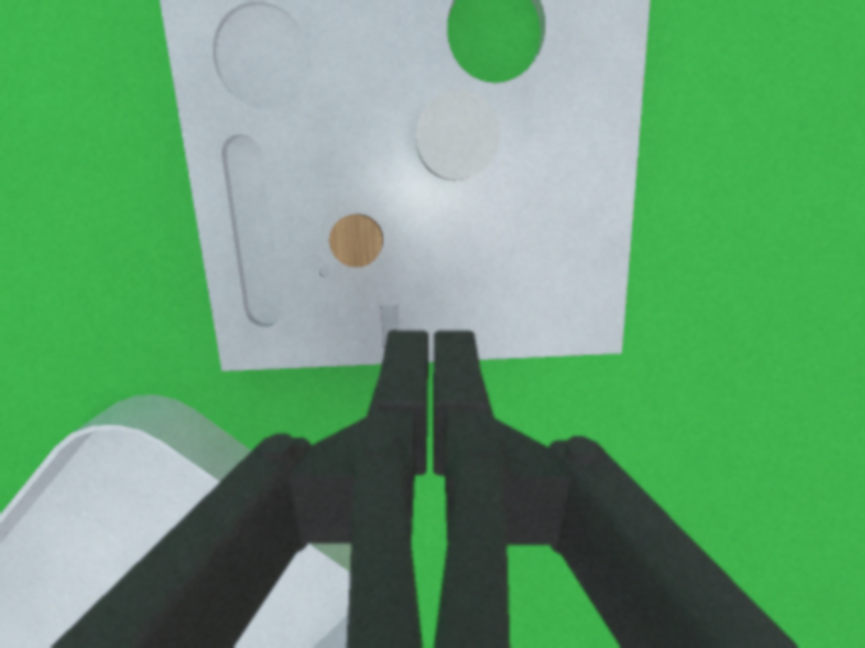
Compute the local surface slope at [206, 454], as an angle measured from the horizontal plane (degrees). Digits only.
90
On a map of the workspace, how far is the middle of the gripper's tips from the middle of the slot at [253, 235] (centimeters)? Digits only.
8
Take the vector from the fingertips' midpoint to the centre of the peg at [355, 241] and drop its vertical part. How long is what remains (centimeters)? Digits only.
4
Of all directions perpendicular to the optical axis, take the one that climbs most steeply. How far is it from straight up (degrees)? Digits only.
74
